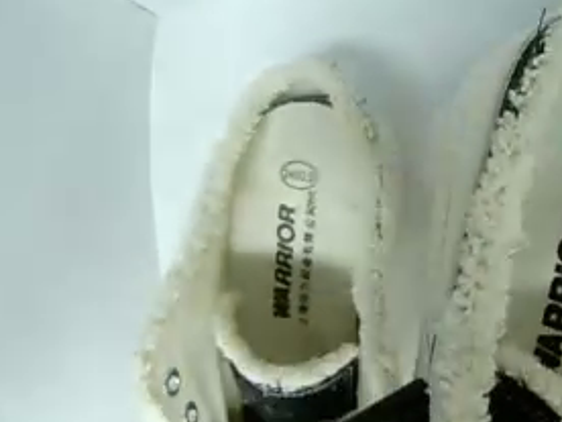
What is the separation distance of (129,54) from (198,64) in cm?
4.3

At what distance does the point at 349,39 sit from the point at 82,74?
0.436 ft

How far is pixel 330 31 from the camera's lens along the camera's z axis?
202mm

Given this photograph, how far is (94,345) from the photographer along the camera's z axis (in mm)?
183

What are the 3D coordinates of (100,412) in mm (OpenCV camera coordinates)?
(-92, 88, 175)

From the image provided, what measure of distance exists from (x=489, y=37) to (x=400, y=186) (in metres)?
0.087

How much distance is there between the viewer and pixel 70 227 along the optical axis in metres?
0.179

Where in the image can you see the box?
[60,178]

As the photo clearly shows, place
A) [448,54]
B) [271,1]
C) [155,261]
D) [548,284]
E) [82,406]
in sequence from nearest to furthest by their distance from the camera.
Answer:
1. [548,284]
2. [82,406]
3. [448,54]
4. [271,1]
5. [155,261]

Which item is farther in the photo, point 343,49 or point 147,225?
point 147,225

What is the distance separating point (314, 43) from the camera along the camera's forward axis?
0.672 feet

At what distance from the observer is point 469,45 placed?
0.184 metres

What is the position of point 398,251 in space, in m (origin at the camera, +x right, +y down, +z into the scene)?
(0.054, 0.019, 0.194)

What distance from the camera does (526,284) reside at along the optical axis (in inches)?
4.11

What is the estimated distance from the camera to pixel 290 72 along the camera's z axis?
176 mm

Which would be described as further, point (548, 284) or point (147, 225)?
point (147, 225)

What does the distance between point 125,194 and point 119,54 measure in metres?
0.074

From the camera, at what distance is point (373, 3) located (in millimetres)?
196
